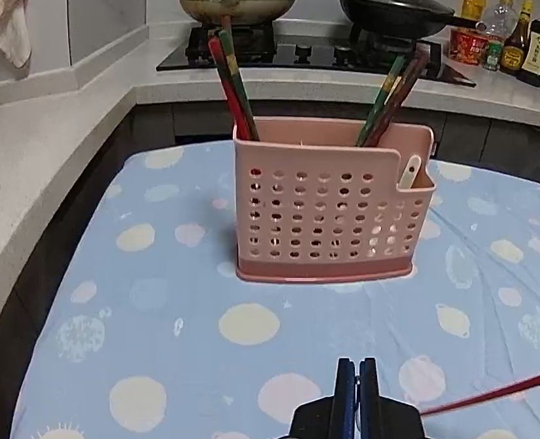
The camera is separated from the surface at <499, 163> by 89.0 centimetres.
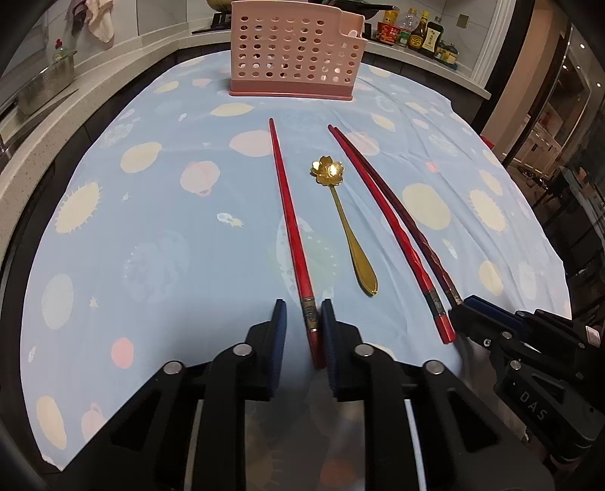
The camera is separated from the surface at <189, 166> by 17.9 centimetres.
